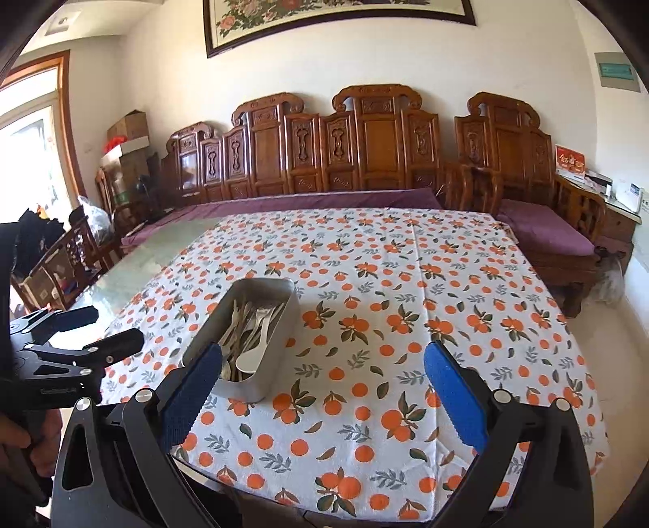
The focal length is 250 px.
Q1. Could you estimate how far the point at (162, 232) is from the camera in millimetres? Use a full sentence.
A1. The point at (162, 232) has a depth from the camera of 939 mm.

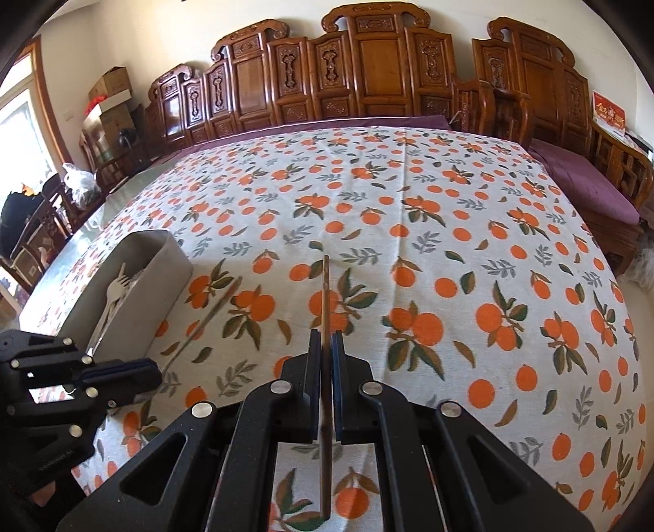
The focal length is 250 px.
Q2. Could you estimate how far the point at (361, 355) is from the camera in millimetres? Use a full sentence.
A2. The point at (361, 355) has a depth from the camera of 170 mm.

